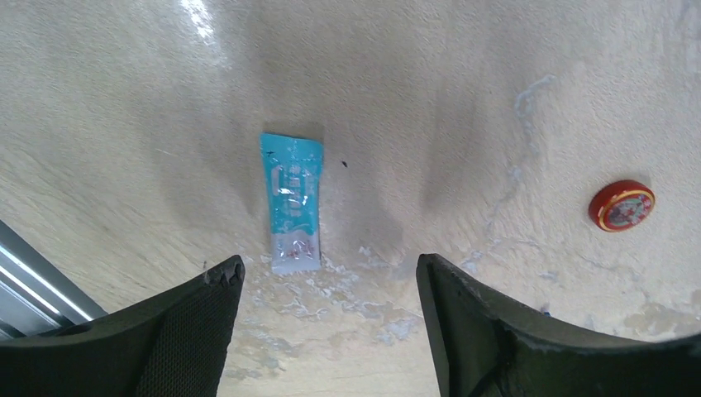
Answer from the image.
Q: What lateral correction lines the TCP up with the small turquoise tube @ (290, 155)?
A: left by 1.8 cm
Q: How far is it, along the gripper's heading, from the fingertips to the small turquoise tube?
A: around 2.7 cm
